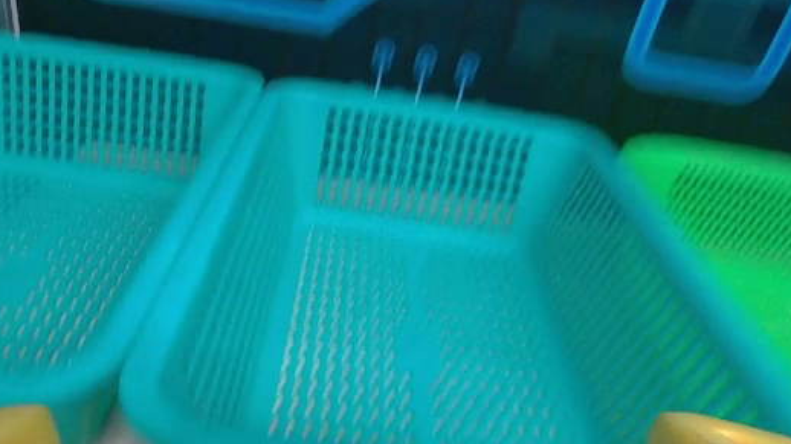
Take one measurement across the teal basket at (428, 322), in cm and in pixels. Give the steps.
True size ≈ 26.3 cm
Edges: (162, 289), (782, 375)
Size in pixels = √((782 - 162)² + (375 - 289)²) = 626 px
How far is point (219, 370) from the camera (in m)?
0.275
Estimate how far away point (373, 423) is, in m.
0.328
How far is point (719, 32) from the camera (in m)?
0.491
